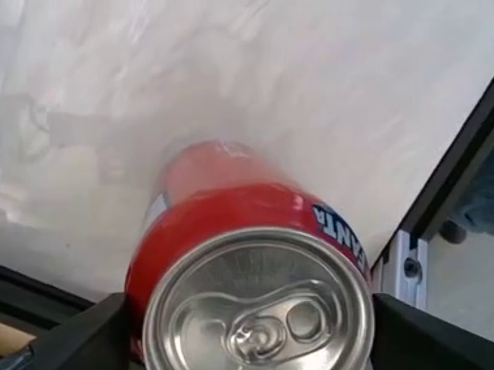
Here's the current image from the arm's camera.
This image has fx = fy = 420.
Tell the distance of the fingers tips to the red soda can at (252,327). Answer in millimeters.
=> 15 mm.
